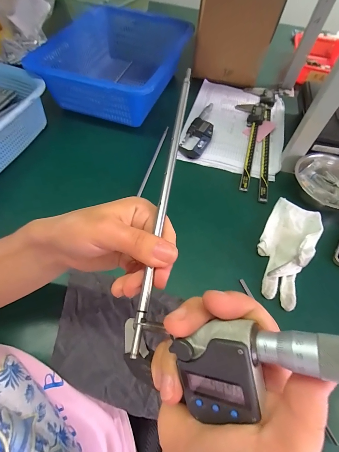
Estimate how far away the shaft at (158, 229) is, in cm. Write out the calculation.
Edge pixels: (187, 69), (133, 358)
Actual span ~ 25.0 cm
Span in the image = sqrt((187 - 133)**2 + (358 - 69)**2) = 294 px
Focal length ~ 240 px
Distance = focal length * actual span / span in the image = 240 * 25.0 / 294 = 20.4 cm
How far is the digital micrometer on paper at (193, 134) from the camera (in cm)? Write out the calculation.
Edge pixels: (212, 104), (184, 156)
Actual span ~ 13.6 cm
Span in the image = sqrt((212 - 184)**2 + (156 - 104)**2) = 59 px
Distance = focal length * actual span / span in the image = 240 * 13.6 / 59 = 55.3 cm
